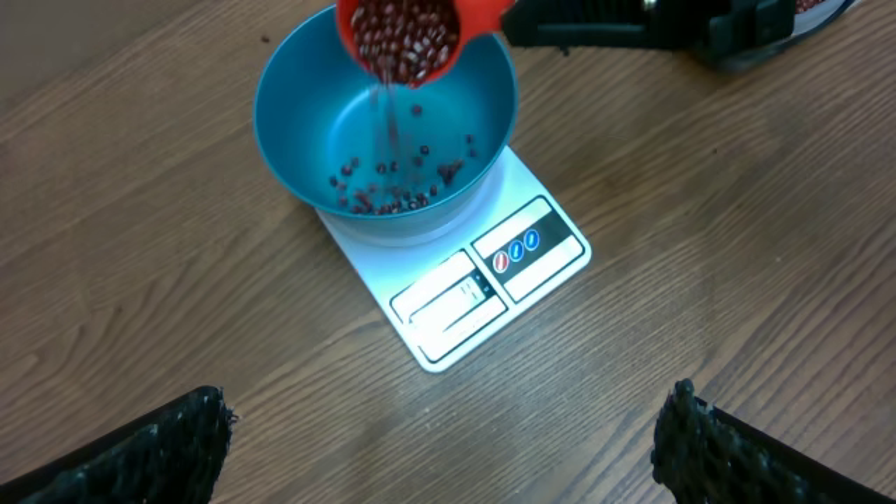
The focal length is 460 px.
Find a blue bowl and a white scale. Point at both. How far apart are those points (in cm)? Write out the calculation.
Blue bowl: pixel (322, 102), depth ≈ 33.7 cm
White scale: pixel (458, 273), depth ≈ 33.1 cm
Difference in the image plane ≈ 16.2 cm
Depth difference = 33.7 - 33.1 = 0.6 cm
Total distance = sqrt(difference in the image plane^2 + depth difference^2) = sqrt(16.2^2 + 0.6^2) = 16.2 cm
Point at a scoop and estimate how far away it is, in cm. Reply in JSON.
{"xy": [478, 25], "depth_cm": 21.6}
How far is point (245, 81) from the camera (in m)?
0.422
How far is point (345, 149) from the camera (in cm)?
34.4
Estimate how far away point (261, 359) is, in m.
0.340
